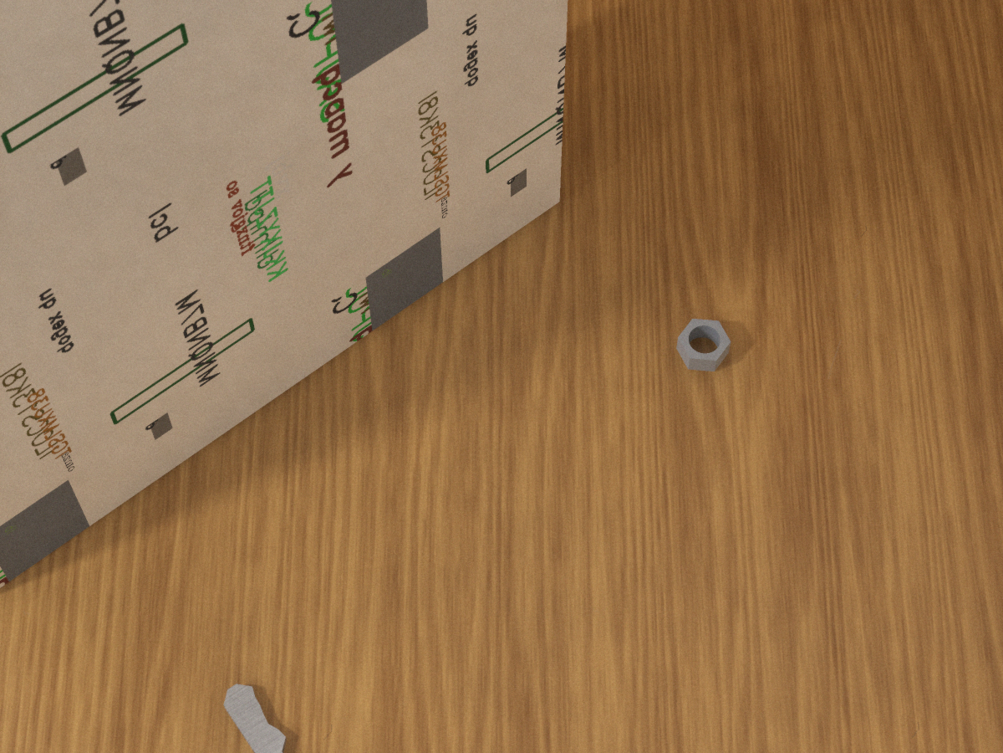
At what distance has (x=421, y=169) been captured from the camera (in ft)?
1.697

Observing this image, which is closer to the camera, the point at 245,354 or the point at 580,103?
the point at 245,354

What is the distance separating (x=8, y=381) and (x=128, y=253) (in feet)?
0.136

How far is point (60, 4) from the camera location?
37.8 centimetres

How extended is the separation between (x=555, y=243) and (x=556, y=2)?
9.7cm

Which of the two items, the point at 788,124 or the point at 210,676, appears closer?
the point at 210,676

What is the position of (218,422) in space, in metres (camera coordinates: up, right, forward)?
(-0.012, -0.077, 0.544)

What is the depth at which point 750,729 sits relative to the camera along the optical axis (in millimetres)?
512

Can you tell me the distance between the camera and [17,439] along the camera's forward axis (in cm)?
48.1

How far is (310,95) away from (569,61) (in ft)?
0.558

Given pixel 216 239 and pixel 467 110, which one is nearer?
pixel 216 239

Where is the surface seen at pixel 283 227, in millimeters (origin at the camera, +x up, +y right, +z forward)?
(37, -54, 492)

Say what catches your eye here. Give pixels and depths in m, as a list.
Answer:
- nut [710,333]: 0.563 m

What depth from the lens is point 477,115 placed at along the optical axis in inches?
20.33

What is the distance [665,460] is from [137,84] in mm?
200

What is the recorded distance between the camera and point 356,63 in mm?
460

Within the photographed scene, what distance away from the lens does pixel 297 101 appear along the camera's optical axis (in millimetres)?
456

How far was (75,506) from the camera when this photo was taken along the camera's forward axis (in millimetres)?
525
